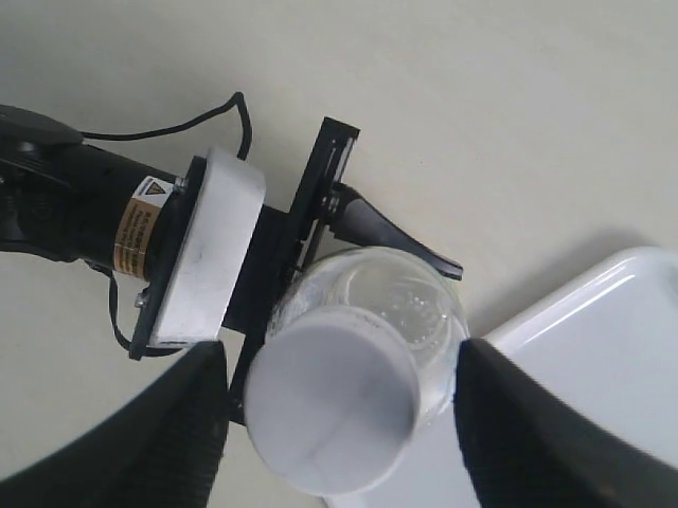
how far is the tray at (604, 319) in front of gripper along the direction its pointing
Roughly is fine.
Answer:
The gripper's remaining advance to be level with the tray at (604, 319) is 18 cm.
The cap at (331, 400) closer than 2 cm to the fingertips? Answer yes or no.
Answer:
Yes
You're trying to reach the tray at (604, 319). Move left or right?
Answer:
To bring the tool in line with the tray at (604, 319), nudge it right.
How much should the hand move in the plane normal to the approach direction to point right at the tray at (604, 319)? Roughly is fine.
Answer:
To center the tray at (604, 319) on the tool axis, the gripper moves 16 cm right and 8 cm down.
